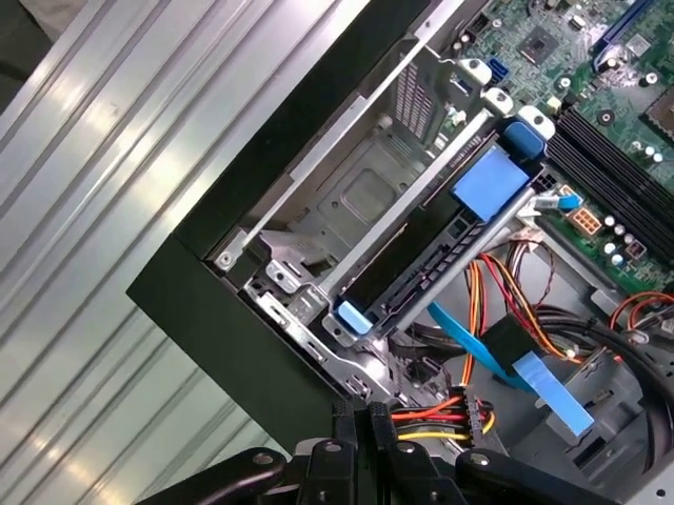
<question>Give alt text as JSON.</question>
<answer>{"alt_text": "A black gripper over an open desktop computer with a drive bay, coloured cables and a green circuit board"}</answer>
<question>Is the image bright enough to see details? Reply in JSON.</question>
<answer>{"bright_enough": true}</answer>
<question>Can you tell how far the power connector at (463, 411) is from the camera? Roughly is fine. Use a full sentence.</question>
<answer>The distance from the camera to the power connector at (463, 411) is 16cm.</answer>
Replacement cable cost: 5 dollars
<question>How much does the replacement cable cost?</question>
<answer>5 dollars</answer>
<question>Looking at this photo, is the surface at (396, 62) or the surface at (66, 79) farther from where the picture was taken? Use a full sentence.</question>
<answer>Seen from the camera, of the surface at (396, 62) and the surface at (66, 79) the further one is the surface at (66, 79).</answer>
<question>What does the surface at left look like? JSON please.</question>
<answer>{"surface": "ridged silver metal"}</answer>
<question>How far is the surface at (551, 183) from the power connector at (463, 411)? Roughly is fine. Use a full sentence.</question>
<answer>From the surface at (551, 183) to the power connector at (463, 411) it is 20cm.</answer>
